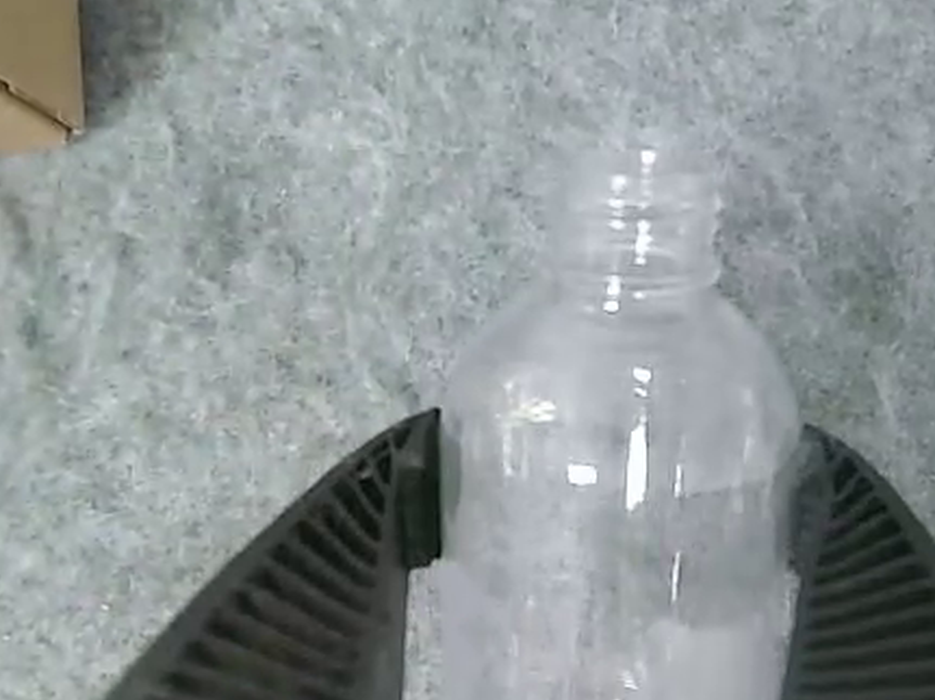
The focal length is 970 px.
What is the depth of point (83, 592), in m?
0.176
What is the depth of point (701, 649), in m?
0.140
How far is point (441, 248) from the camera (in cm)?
18.4
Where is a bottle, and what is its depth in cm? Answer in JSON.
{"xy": [623, 421], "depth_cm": 13.5}
